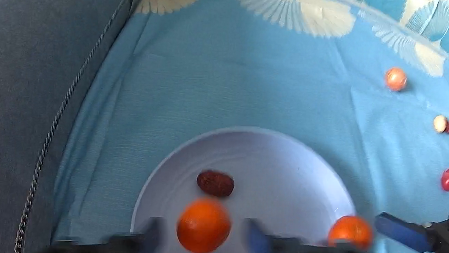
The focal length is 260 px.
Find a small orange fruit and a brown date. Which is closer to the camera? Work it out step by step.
Small orange fruit: at (353, 229), depth ≈ 17.0 cm
Brown date: at (215, 183), depth ≈ 22.3 cm
Compare the depths: 17.0 < 22.3
Answer: small orange fruit
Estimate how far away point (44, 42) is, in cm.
18.6
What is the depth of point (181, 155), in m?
0.225
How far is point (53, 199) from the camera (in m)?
0.208
